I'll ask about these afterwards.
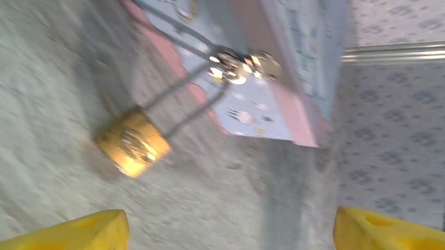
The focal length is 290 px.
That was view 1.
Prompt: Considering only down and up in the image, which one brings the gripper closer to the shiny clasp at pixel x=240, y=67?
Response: Up.

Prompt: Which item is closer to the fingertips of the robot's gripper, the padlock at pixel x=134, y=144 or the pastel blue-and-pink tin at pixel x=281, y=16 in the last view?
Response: The padlock.

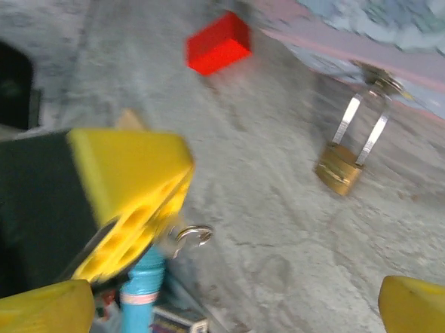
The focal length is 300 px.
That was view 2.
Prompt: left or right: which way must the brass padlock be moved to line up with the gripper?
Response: Left.

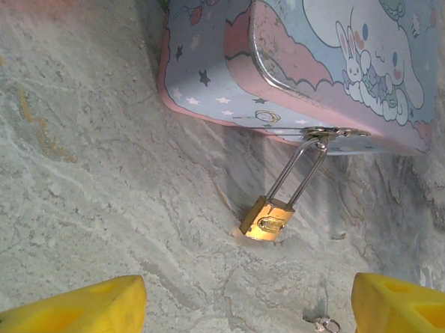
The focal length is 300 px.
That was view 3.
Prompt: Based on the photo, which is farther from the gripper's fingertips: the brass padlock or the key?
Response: The key.

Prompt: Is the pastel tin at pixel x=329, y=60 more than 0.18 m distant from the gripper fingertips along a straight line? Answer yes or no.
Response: No.

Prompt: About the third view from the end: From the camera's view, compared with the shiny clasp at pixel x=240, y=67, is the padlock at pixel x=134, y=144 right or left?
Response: Left.

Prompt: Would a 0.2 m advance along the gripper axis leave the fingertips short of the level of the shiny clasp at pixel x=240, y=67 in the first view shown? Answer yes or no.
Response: No.

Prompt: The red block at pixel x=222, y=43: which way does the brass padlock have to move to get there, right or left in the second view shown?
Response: Left.

